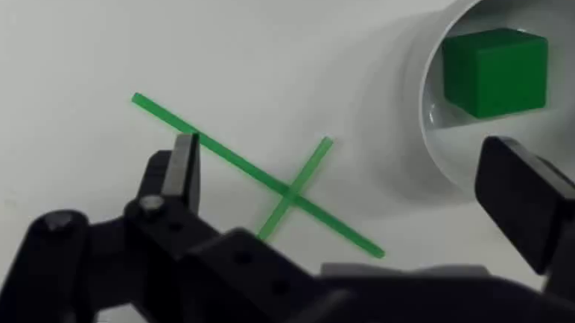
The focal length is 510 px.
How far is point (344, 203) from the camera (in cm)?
43.0
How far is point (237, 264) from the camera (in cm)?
8.9
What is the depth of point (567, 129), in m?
0.392
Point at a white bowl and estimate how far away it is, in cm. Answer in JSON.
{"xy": [552, 6], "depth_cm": 36.5}
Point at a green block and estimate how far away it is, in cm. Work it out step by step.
Location: (492, 59)
Opposite edges: (493, 29), (498, 116)
Apparent size = sqrt((498 - 493)^2 + (116 - 29)^2) = 87 px
Actual size ≈ 6.4 cm
Distance = focal length * actual size / apparent size = 510 * 6.4 / 87 = 37.5 cm
